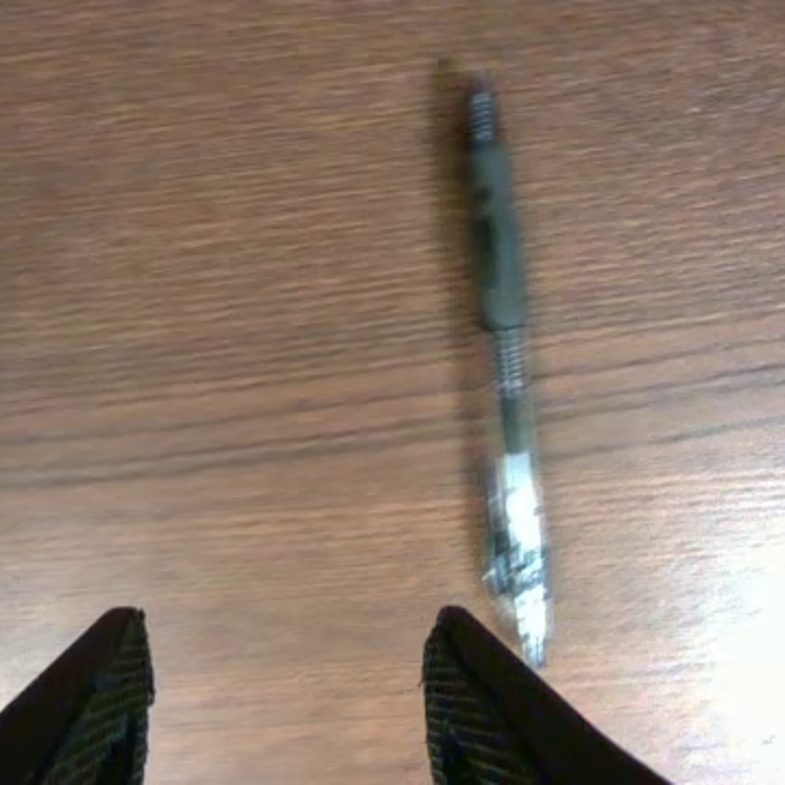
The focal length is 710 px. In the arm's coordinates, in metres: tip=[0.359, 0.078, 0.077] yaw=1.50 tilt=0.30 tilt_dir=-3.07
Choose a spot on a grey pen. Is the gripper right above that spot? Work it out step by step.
Grey pen: at (520, 581)
Spot straight below the gripper: (312, 475)
Error right in the image: about 0.052 m
Error up in the image: about -0.023 m
Image right, in the arm's axes = (cos(yaw), sin(yaw)) = (cos(1.50), sin(1.50)) = (0.071, 0.997)
Image up, in the arm's axes = (-sin(yaw), cos(yaw)) = (-0.997, 0.071)
Move = error right * image right + error up * image up = 0.052 * (0.071, 0.997) + (-0.023) * (-0.997, 0.071) = (0.027, 0.050) m
New position = tip + move = (0.359, 0.078) + (0.027, 0.050) = (0.386, 0.128) m
Length of the move = sqrt(0.027^2 + 0.050^2) = 0.057 m
Lined up (within 0.02 m)? 0.057 >= 0.02, so no
